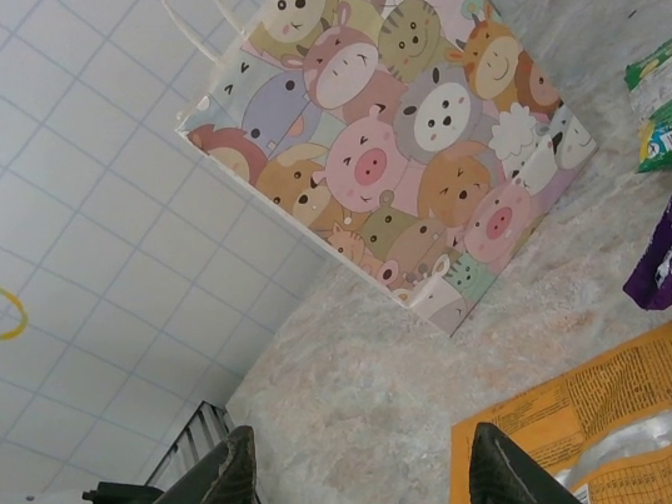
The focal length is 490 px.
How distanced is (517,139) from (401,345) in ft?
0.683

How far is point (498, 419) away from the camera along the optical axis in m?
0.300

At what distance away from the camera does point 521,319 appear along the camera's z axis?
36.7 centimetres

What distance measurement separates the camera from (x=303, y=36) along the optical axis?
11.88 inches

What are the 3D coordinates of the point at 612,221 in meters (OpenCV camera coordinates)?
(0.206, -0.022, 0.356)

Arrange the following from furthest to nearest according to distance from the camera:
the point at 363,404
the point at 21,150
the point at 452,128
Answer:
the point at 21,150 → the point at 363,404 → the point at 452,128

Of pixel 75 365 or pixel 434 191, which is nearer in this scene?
pixel 434 191

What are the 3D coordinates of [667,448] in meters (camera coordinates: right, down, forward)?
(0.148, 0.088, 0.208)

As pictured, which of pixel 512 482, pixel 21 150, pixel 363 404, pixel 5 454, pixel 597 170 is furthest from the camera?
pixel 5 454

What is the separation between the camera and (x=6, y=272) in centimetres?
59.2

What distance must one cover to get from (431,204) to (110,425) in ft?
1.824

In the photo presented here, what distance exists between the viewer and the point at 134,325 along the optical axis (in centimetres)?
65.9

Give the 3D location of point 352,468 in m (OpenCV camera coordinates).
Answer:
(0.014, 0.185, 0.410)

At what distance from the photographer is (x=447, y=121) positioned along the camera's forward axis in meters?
0.349

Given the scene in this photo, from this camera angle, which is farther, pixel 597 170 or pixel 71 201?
pixel 71 201

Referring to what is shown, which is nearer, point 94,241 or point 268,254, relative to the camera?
point 94,241

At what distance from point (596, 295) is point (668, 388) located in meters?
0.109

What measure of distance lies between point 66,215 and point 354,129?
17.46 inches

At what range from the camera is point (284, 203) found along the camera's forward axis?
1.076 ft

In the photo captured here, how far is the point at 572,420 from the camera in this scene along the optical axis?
261mm

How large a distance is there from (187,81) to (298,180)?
394 millimetres

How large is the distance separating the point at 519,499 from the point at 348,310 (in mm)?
501

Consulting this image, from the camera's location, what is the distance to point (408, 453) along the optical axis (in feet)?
1.221
